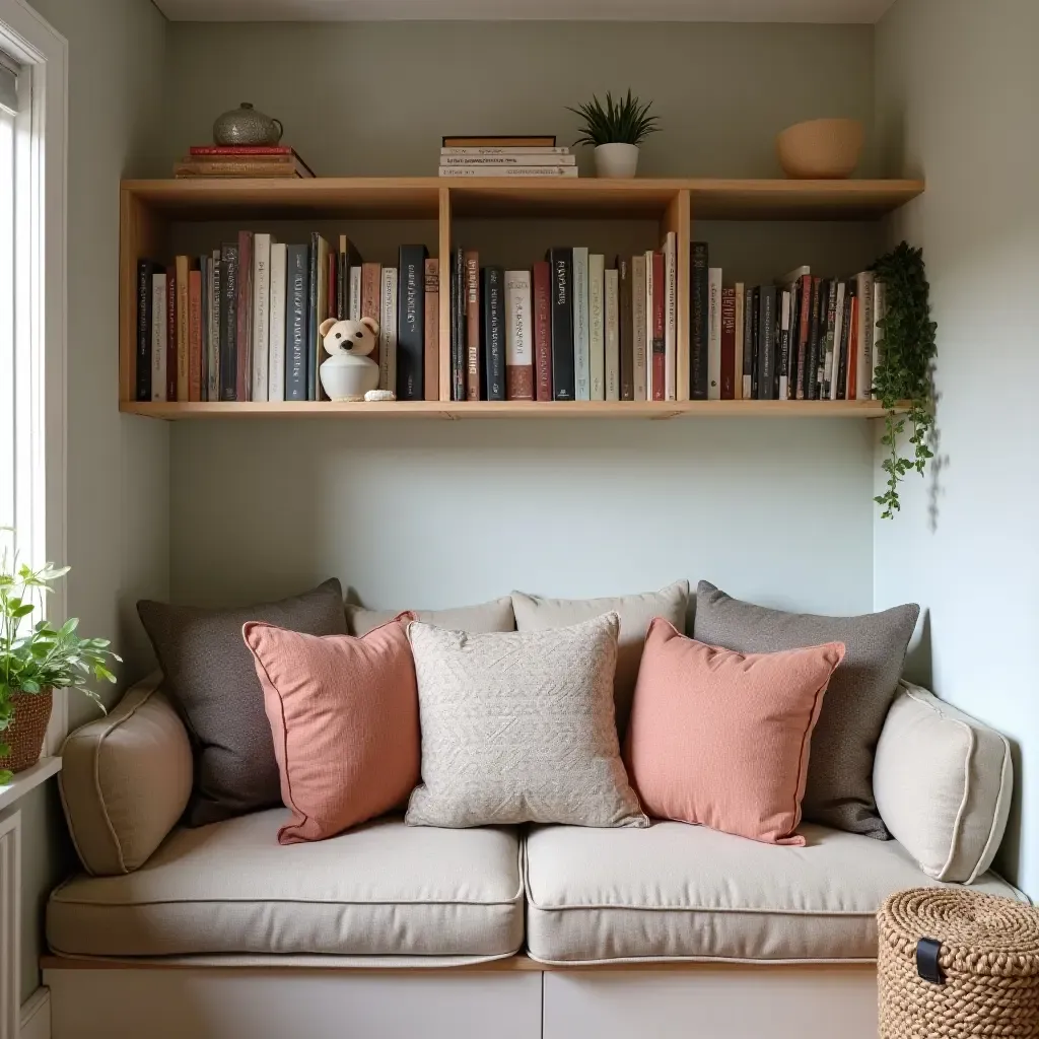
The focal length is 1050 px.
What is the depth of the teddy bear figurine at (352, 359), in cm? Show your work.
Edge pixels: (349, 319), (349, 401)
Physical size ≈ 19.3 cm
Size in the image = 401 − 319 = 82 px
Depth = focal length × physical size / size in the image = 1050 × 19.3 / 82 = 247.1 cm
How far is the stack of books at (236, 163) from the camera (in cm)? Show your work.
Edge pixels: (175, 167), (309, 167)
Physical size ≈ 32.2 cm
Size in the image = 309 − 175 = 134 px
Depth = focal length × physical size / size in the image = 1050 × 32.2 / 134 = 252.3 cm
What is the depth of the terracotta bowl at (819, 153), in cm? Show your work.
Edge pixels: (777, 148), (862, 148)
Physical size ≈ 20.8 cm
Size in the image = 862 − 777 = 85 px
Depth = focal length × physical size / size in the image = 1050 × 20.8 / 85 = 256.9 cm
